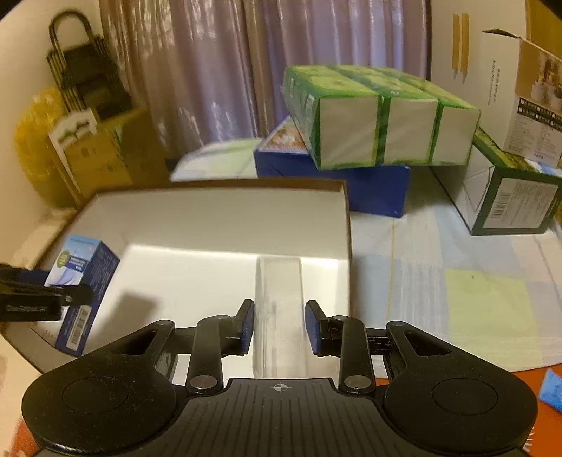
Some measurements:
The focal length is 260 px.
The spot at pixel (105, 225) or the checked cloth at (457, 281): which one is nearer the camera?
The checked cloth at (457, 281)
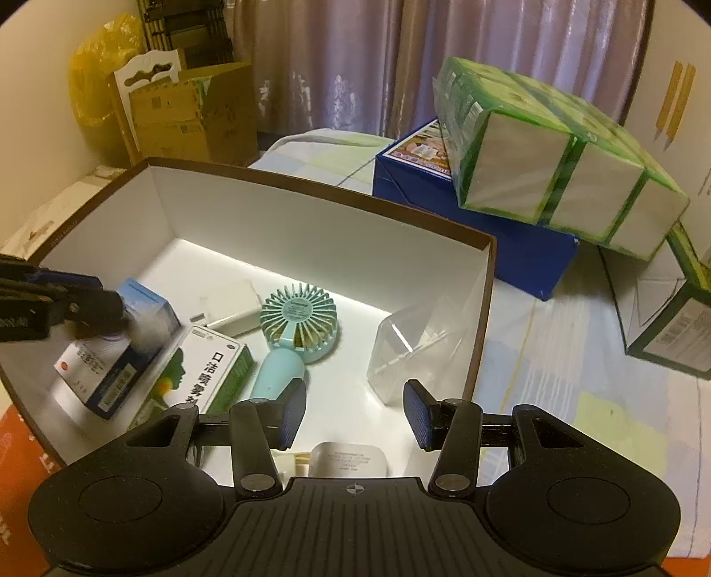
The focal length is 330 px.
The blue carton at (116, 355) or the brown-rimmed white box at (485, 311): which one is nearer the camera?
The brown-rimmed white box
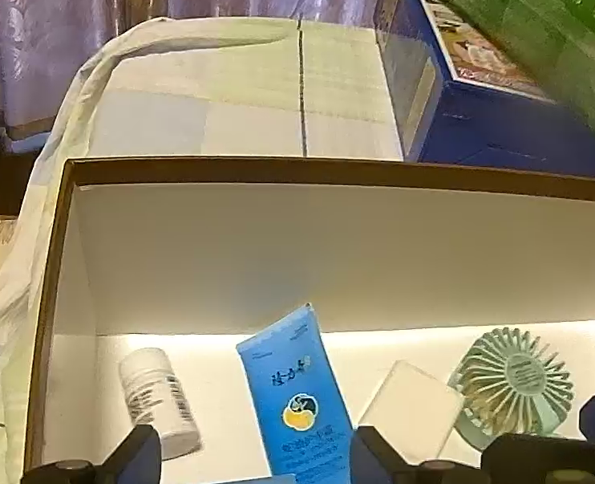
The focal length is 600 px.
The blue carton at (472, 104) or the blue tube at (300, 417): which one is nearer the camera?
The blue tube
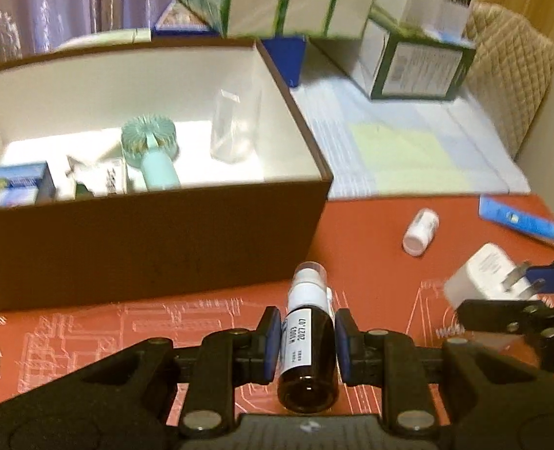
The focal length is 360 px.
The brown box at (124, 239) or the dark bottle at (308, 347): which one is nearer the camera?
The dark bottle
